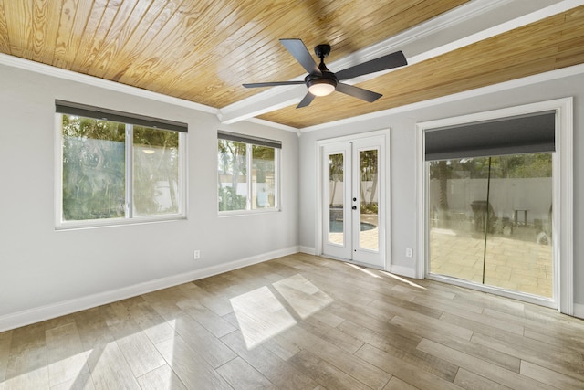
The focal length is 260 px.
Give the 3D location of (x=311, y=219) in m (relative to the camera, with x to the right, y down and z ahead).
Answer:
(0.39, 0.48, 5.17)

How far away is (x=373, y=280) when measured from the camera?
369 centimetres

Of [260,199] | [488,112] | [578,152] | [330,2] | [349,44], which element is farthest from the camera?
[260,199]

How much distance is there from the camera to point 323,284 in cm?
356

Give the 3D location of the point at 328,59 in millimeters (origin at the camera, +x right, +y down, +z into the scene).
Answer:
(344, -1287, 2508)

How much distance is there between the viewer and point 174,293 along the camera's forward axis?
325 cm

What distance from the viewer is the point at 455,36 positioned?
1885 millimetres

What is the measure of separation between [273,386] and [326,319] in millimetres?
1003

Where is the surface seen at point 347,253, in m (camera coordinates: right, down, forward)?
(0.99, 1.05, 4.71)

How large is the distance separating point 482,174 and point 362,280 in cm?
210

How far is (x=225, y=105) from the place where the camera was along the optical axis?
12.5ft

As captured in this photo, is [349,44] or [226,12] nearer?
[226,12]

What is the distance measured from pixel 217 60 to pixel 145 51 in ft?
2.05

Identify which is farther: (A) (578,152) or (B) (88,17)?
(A) (578,152)

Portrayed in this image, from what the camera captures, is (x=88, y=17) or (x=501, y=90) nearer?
(x=88, y=17)

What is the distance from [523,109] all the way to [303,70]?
251 cm

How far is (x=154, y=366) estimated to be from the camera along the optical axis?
1.94 metres

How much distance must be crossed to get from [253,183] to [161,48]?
103 inches

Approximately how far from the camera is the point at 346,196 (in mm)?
4715

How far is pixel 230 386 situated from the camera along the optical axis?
5.72ft

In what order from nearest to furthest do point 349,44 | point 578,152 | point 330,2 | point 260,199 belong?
point 330,2
point 349,44
point 578,152
point 260,199

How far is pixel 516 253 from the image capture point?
318cm

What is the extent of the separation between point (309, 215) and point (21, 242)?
3979 mm
